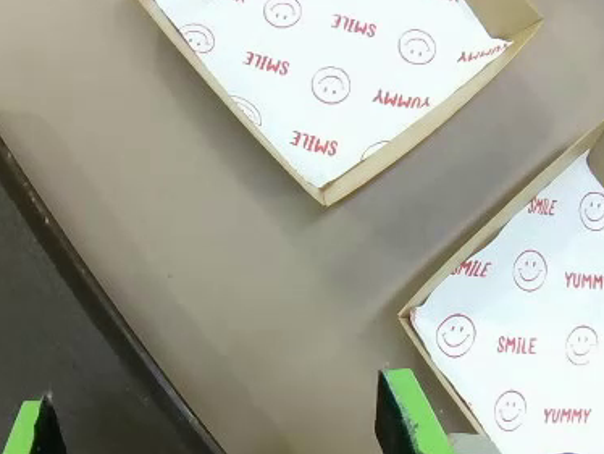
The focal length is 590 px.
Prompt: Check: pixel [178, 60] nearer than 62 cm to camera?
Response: yes

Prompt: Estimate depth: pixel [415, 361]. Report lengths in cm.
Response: 24.1

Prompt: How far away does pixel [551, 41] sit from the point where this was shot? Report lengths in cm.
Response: 26.2

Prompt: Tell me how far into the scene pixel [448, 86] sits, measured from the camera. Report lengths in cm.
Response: 25.7

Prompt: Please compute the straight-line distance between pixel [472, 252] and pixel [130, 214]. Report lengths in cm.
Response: 14.7

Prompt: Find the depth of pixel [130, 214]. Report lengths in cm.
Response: 24.7

